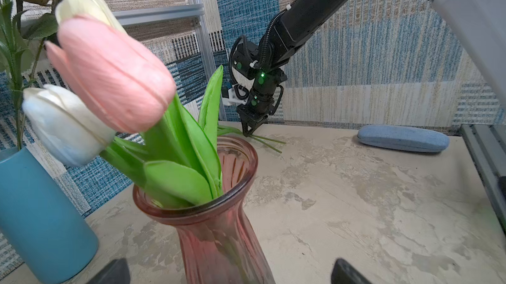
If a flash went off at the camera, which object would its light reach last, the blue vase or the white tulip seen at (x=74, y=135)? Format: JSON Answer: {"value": "the blue vase"}
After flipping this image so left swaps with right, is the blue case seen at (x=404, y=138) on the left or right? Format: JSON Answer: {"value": "left"}
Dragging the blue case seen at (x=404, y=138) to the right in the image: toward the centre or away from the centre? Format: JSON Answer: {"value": "away from the centre"}
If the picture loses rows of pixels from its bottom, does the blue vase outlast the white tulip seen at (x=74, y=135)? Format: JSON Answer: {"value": "no"}
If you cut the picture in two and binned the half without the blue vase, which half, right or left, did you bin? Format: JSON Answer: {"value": "right"}
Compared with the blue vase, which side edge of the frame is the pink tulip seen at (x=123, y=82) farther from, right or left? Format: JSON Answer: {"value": "left"}
